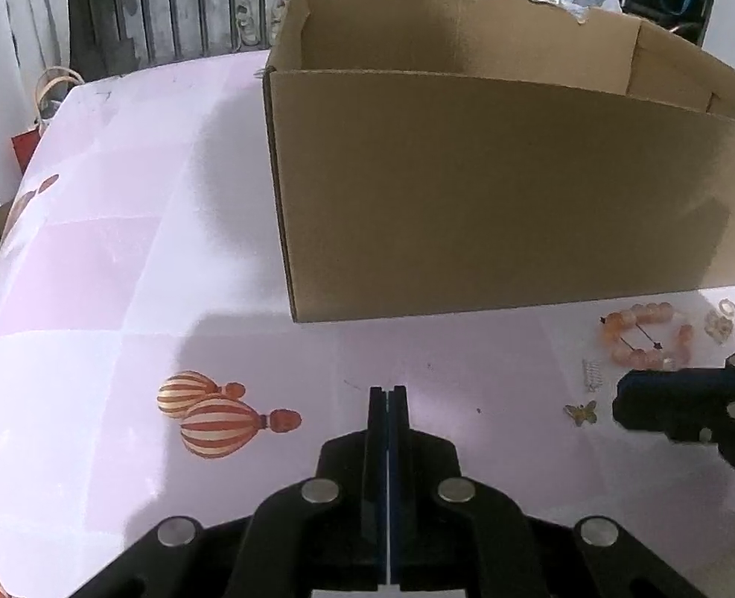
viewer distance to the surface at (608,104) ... 13 cm
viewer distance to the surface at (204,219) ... 26 cm
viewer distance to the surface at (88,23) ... 165 cm
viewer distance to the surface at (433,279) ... 19 cm
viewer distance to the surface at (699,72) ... 24 cm
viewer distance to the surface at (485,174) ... 15 cm
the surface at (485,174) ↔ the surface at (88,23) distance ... 246 cm
